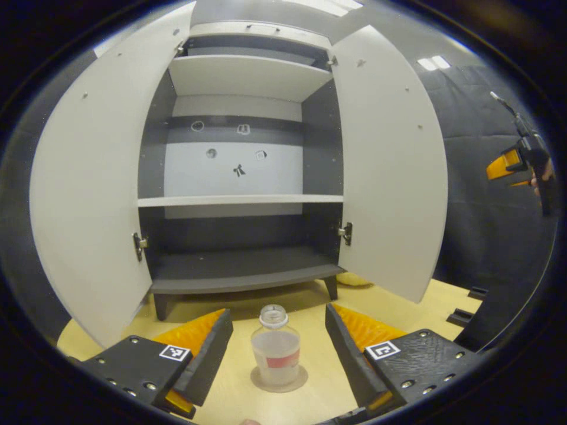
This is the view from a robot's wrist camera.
(1) What's the camera depth reading for the table at (308,306)?
Solution: 0.456 m
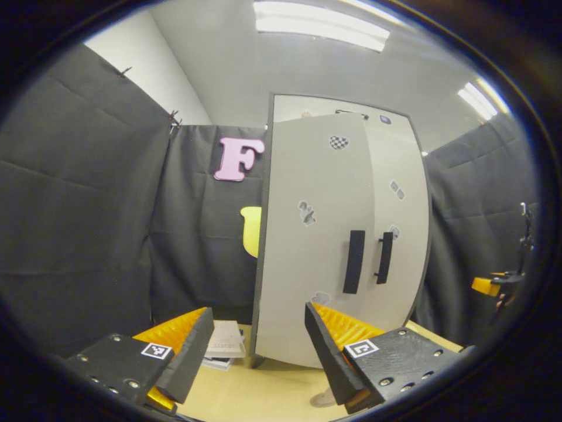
(2) What's the camera depth reading for the point at (240,237)?
Solution: 1.014 m
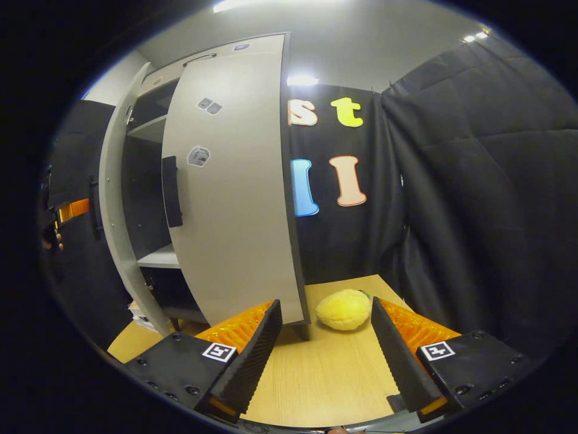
(3) What's the camera depth reading for the point at (276,267)?
Solution: 0.361 m
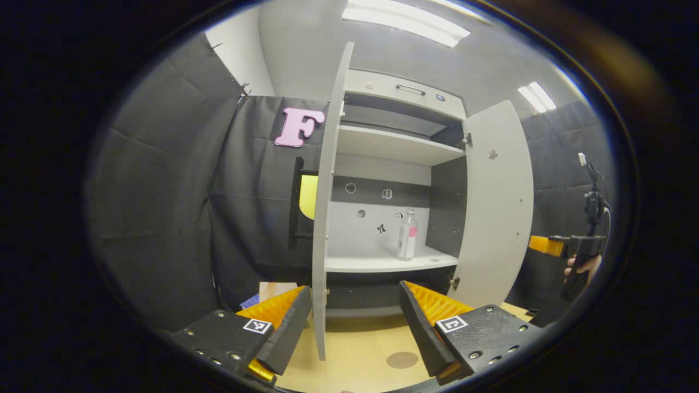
(4) What's the camera depth reading for the bottle at (407,234)?
Solution: 0.569 m
